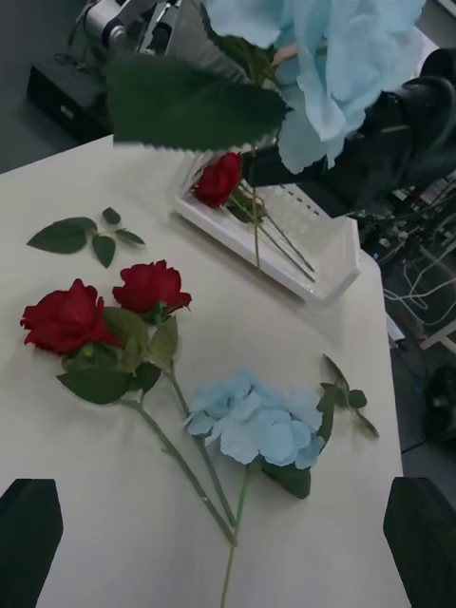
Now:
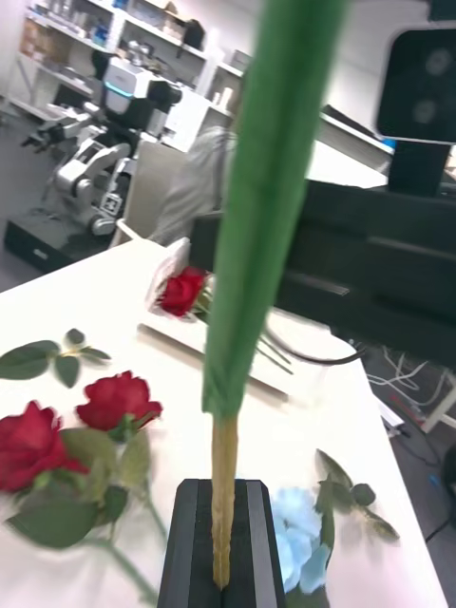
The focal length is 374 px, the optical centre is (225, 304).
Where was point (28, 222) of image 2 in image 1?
[55, 72]
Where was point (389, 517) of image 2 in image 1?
[373, 420]
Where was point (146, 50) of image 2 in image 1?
out of view
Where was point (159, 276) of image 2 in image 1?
[197, 163]
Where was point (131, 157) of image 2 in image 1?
[172, 3]
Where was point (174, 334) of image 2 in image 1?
[206, 227]
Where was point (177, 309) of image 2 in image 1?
[211, 200]
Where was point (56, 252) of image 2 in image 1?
[84, 112]
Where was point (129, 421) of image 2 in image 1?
[161, 308]
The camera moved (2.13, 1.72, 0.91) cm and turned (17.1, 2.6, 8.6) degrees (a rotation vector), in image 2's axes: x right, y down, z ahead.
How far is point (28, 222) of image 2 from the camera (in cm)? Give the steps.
In image 1: (55, 72)
Lens distortion: small
Corrected for the turn = (55, 72) rotated by (-17.1, -2.6, -8.6) degrees = (33, 227)
Shift in x = 33 - 28 = 5 px, too small to triangulate
Depth ~ 230.2 cm
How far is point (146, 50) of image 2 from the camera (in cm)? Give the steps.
In image 1: out of view, so can't triangulate
Depth ~ 198.7 cm
